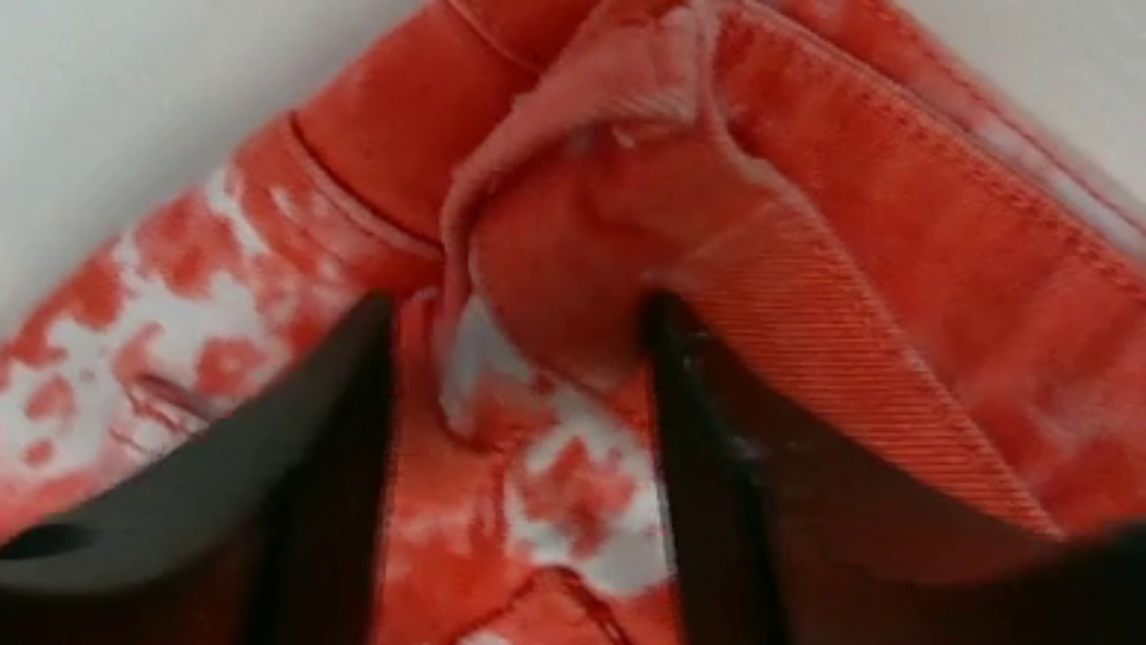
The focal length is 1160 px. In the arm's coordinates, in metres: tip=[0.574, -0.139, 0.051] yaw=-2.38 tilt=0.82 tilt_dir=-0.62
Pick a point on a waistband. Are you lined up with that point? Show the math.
Waistband: pixel (628, 145)
Where the gripper would land, going straight down: (518, 322)
Error right in the picture: about 0.015 m
Error up in the picture: about 0.023 m
Picture right, in the arm's axes = (cos(yaw), sin(yaw)) = (cos(-2.38), sin(-2.38)) = (-0.724, -0.690)
Picture up, in the arm's axes = (-sin(yaw), cos(yaw)) = (0.690, -0.724)
Move = error right * picture right + error up * picture up = 0.015 * (-0.724, -0.690) + 0.023 * (0.690, -0.724) = (0.005, -0.027) m
Target = tip + move = (0.574, -0.139) + (0.005, -0.027) = (0.579, -0.166) m
Distance to move = sqrt(0.005^2 + (-0.027)^2) = 0.027 m
Lined up (within 0.02 m)? 0.027 >= 0.02, so no
